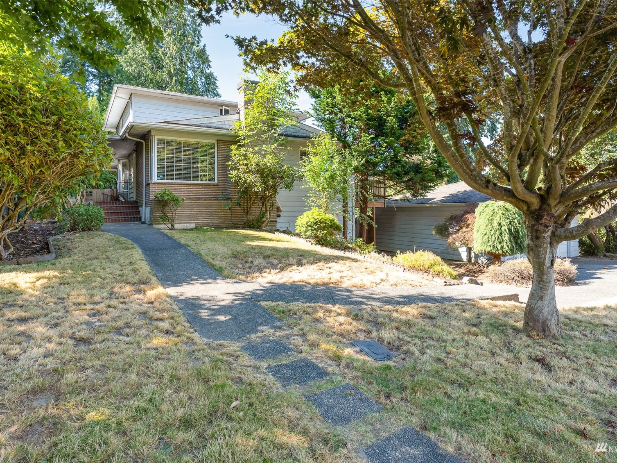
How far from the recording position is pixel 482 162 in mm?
5235

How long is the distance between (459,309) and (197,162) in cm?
1091

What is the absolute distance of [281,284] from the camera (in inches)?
242

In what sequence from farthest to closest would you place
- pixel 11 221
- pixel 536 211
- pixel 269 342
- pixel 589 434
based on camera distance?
pixel 11 221 > pixel 536 211 > pixel 269 342 > pixel 589 434

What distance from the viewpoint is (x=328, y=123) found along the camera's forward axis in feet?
42.9

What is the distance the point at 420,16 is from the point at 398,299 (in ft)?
13.5

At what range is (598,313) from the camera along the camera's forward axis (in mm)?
5585

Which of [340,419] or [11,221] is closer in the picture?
[340,419]

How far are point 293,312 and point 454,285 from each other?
180 inches

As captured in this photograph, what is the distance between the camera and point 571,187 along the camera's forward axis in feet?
13.8

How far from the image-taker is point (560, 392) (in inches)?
111

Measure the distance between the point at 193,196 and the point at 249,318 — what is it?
9.60 metres

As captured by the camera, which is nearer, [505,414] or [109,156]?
[505,414]

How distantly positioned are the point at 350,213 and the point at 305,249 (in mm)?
4493

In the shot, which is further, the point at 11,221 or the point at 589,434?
the point at 11,221

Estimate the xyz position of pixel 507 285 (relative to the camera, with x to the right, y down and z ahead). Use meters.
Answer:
(5.15, 1.41, 8.86)

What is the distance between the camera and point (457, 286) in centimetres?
749

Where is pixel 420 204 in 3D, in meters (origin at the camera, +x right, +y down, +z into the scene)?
(5.12, -1.24, 15.63)

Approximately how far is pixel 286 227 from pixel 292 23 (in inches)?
395

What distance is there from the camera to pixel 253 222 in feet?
44.2

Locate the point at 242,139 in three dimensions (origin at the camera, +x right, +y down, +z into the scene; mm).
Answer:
(-2389, -3345, 12300)

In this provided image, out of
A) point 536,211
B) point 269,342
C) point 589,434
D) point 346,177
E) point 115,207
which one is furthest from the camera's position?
point 115,207

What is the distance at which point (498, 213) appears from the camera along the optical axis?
10532mm
